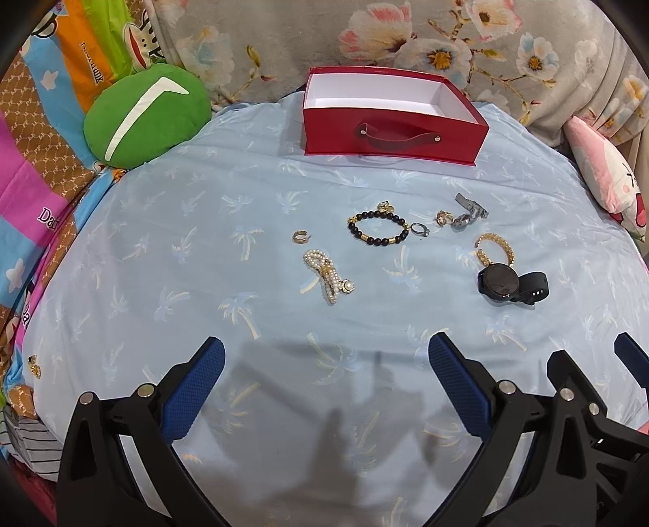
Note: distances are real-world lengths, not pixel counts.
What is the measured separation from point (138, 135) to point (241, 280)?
20.14 inches

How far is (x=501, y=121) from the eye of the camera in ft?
1.584

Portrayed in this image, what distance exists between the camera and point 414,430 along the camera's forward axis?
157mm

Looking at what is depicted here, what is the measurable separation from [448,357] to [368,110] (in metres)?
0.363

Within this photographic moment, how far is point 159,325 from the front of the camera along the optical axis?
0.711ft

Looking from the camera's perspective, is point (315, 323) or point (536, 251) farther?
point (536, 251)

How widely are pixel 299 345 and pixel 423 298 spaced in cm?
12.7

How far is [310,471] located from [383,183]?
35.7 cm

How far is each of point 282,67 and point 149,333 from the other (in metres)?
0.648

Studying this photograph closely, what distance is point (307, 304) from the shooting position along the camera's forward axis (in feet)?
0.763

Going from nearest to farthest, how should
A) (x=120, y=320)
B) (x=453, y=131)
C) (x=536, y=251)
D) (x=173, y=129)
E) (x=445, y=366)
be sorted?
1. (x=445, y=366)
2. (x=120, y=320)
3. (x=536, y=251)
4. (x=453, y=131)
5. (x=173, y=129)

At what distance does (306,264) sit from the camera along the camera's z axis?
260mm

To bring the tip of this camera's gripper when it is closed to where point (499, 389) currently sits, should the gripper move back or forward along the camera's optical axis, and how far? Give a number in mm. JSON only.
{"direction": "back", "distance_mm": 70}

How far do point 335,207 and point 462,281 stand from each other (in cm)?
17.9

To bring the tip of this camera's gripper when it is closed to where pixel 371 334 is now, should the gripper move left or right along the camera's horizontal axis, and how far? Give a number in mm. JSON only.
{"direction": "right", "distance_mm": 41}

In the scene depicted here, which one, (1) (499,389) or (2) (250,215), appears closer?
(1) (499,389)

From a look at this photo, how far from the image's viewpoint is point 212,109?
59.0cm

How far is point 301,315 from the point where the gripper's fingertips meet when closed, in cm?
9.8

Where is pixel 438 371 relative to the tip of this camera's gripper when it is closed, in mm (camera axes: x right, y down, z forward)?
(52, 14, -33)

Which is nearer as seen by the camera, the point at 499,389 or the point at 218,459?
the point at 499,389

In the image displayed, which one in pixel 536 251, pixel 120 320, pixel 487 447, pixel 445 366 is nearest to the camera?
pixel 487 447

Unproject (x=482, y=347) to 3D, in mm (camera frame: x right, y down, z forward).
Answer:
(150, 80, 194)

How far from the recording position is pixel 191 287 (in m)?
0.246

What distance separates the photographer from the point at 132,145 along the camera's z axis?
414 millimetres

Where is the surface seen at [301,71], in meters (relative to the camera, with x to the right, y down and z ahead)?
(-0.059, -0.499, 0.509)

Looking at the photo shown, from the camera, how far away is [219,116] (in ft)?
1.834

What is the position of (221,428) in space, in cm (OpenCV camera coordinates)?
(-8.5, 13.7, 16.1)
